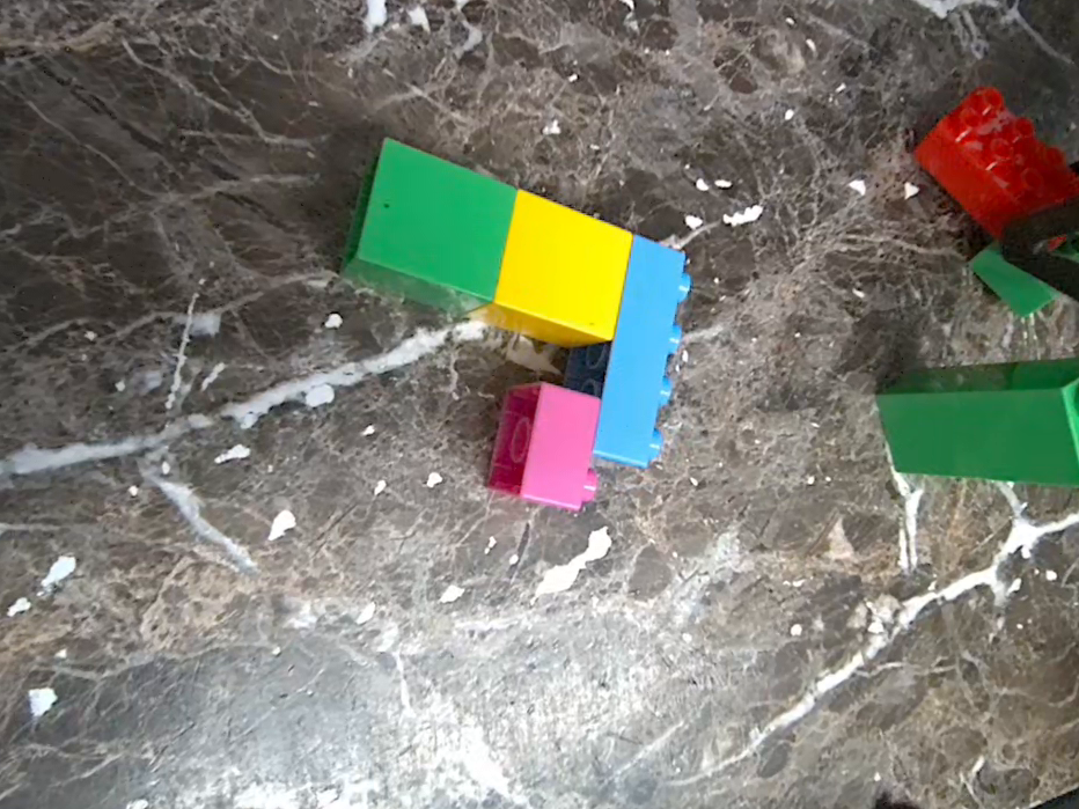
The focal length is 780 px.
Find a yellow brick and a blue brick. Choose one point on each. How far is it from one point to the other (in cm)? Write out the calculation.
Yellow brick: pixel (565, 263), depth ≈ 22.5 cm
Blue brick: pixel (635, 369), depth ≈ 23.3 cm
Offset across the image ≈ 3.5 cm
Depth offset = 23.3 - 22.5 = 0.8 cm
Straight-line distance = √(offset across the image² + depth offset²) = √(3.5² + 0.8²) = 3.6 cm
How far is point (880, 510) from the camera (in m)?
0.312
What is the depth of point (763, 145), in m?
0.294
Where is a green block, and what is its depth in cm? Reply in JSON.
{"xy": [1013, 423], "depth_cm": 26.1}
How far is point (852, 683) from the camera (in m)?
0.303
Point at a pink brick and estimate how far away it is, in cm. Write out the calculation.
Pixel: (550, 417)
Edge pixels: (538, 501), (562, 387)
Span in pixels = √((562 - 538)² + (501 - 387)²) = 116 px
Actual span ≈ 3.1 cm
Depth = focal length × actual span / span in pixels = 780 × 3.1 / 116 = 20.8 cm
